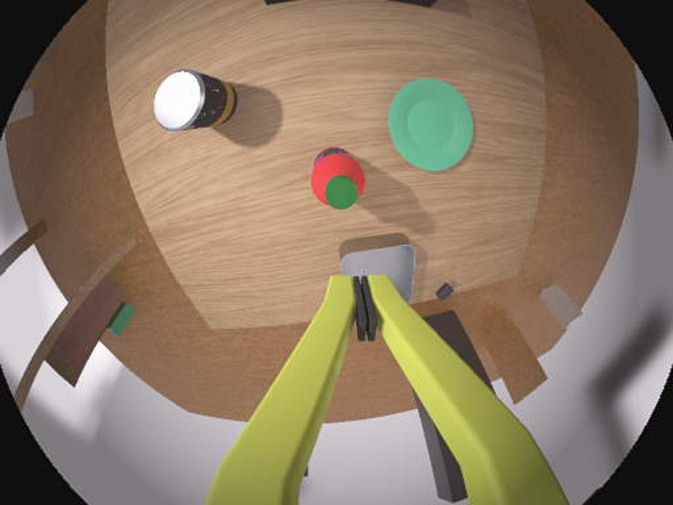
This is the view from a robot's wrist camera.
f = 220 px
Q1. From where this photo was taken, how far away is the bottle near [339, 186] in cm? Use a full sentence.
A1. The photo places the bottle near [339, 186] at a depth of 18.8 centimetres.

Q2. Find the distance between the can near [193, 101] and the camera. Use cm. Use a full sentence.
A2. Seen from the camera, the can near [193, 101] lies at a depth of 15.8 centimetres.

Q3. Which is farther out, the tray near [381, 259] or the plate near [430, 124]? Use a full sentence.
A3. Comparing how far the tray near [381, 259] and the plate near [430, 124] are from the camera, the farther is the tray.

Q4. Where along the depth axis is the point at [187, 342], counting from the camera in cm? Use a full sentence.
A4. The range from the camera to the point at [187, 342] is 174.7 centimetres.

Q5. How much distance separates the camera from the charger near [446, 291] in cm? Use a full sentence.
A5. The distance between the lens and the charger near [446, 291] is 44.3 centimetres.

